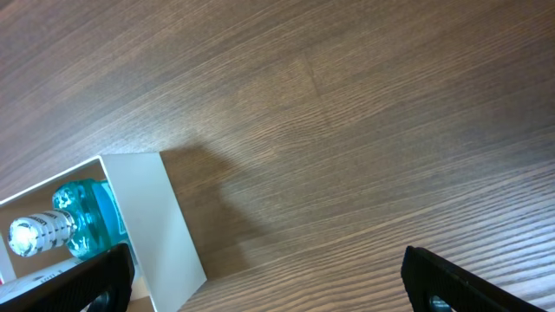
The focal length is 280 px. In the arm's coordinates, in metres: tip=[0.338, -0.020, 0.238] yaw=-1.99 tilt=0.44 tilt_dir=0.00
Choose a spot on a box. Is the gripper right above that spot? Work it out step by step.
Box: pixel (172, 278)
Where the gripper would land: (314, 178)
Error right in the picture ≈ -0.152 m
Error up in the picture ≈ -0.111 m
Picture right, in the arm's axes = (cos(yaw), sin(yaw)) = (cos(-1.99), sin(-1.99)) = (-0.407, -0.913)
Picture up, in the arm's axes = (-sin(yaw), cos(yaw)) = (0.913, -0.407)
Move = error right × picture right + error up × picture up = -0.152 × (-0.407, -0.913) + (-0.111) × (0.913, -0.407) = (-0.039, 0.184) m
New position = tip + move = (0.338, -0.020) + (-0.039, 0.184) = (0.299, 0.164) m
Length of the move = √((-0.039)² + 0.184²) = 0.188 m
Lined up (within 0.02 m)? 0.188 ≥ 0.02, so no
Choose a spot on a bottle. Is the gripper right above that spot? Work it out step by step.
Bottle: pixel (83, 225)
Where the gripper would land: (314, 178)
Error right in the picture ≈ -0.201 m
Error up in the picture ≈ -0.036 m
Picture right, in the arm's axes = (cos(yaw), sin(yaw)) = (cos(-1.99), sin(-1.99)) = (-0.407, -0.913)
Picture up, in the arm's axes = (-sin(yaw), cos(yaw)) = (0.913, -0.407)
Move = error right × picture right + error up × picture up = -0.201 × (-0.407, -0.913) + (-0.036) × (0.913, -0.407) = (0.049, 0.198) m
New position = tip + move = (0.338, -0.020) + (0.049, 0.198) = (0.387, 0.178) m
Length of the move = √(0.049² + 0.198²) = 0.204 m
Lined up (within 0.02 m)? 0.204 ≥ 0.02, so no
